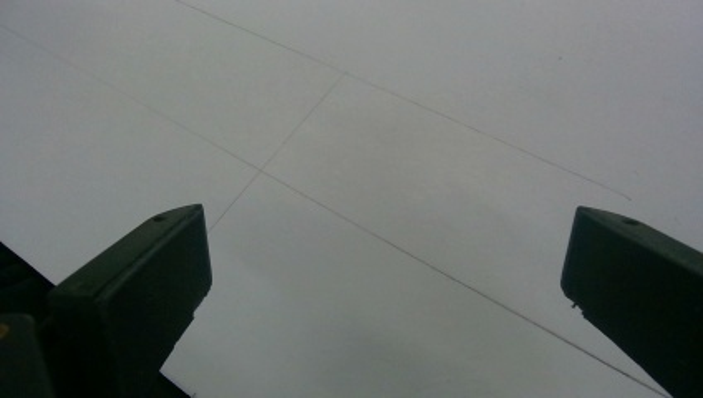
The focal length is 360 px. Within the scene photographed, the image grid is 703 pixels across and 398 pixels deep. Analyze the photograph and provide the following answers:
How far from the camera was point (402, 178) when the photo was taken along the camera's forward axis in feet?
0.693

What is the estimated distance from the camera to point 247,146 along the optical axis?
224 millimetres

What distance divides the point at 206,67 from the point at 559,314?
266 mm

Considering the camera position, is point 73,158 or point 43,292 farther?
point 73,158

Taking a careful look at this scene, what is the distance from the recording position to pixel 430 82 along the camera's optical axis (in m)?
0.245

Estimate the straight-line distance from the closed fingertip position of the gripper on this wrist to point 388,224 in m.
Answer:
0.087

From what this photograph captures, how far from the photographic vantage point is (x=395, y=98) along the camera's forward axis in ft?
0.784

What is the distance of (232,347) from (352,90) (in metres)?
0.170

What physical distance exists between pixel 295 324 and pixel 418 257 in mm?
71

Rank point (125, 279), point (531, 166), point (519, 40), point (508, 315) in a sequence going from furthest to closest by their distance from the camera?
point (519, 40), point (531, 166), point (508, 315), point (125, 279)

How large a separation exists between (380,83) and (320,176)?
0.082 meters

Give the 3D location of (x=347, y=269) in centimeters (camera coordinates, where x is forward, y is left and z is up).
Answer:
(18.7, 0.2, -3.7)

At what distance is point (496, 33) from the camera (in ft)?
0.873

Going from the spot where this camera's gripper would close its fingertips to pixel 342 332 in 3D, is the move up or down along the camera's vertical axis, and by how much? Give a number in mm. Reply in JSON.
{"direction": "down", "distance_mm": 58}

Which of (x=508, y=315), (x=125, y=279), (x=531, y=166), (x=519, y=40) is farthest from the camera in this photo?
(x=519, y=40)

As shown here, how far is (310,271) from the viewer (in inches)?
7.38

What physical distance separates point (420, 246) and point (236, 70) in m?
0.176

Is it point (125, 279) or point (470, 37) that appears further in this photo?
point (470, 37)

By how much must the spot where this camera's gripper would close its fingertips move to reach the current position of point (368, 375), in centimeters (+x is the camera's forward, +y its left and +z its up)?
(5.3, 0.1, -7.5)

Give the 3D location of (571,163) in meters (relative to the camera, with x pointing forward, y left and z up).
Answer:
(0.214, -0.131, 0.021)

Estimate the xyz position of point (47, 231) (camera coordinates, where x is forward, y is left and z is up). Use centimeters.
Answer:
(20.0, 17.0, -1.8)

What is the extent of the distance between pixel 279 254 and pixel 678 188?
9.01 inches

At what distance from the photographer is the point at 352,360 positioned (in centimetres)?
16.8

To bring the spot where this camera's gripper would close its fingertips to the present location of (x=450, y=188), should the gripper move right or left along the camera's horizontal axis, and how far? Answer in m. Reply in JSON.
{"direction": "right", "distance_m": 0.048}

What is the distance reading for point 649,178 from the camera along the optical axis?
20.8 centimetres

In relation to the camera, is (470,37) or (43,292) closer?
(43,292)

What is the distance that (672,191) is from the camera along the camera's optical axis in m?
0.204
